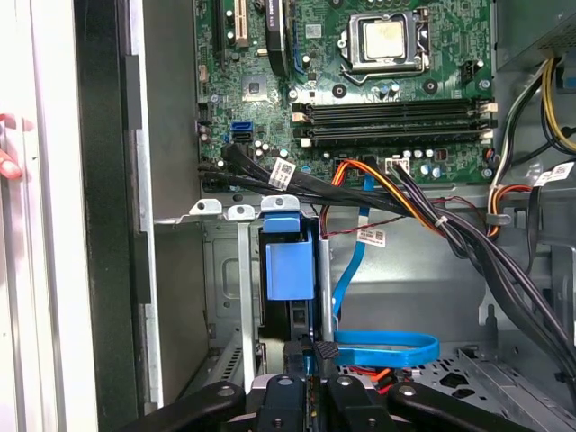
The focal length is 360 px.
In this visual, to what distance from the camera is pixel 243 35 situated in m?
0.29

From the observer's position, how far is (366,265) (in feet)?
1.05

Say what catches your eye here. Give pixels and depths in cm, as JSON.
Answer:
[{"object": "disk", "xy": [290, 261], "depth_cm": 16.4}]

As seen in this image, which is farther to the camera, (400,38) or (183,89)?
(400,38)

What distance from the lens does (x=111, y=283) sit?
15.1 centimetres

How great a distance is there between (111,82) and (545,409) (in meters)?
0.30

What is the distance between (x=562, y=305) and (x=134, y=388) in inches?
12.36

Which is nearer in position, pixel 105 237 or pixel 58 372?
pixel 105 237

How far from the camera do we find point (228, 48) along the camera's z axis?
302 mm

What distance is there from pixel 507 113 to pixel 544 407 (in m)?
0.22

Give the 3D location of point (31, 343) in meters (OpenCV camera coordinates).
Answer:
(-0.246, 0.118, 0.340)

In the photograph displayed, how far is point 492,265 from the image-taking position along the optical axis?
0.21 metres

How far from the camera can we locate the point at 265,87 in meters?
0.30

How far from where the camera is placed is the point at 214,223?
31.9 cm

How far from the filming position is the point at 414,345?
17.4 centimetres

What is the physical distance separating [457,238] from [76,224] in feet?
1.07

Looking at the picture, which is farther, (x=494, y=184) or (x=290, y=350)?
(x=494, y=184)

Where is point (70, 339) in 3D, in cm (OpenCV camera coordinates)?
(-20.6, 11.3, 33.8)
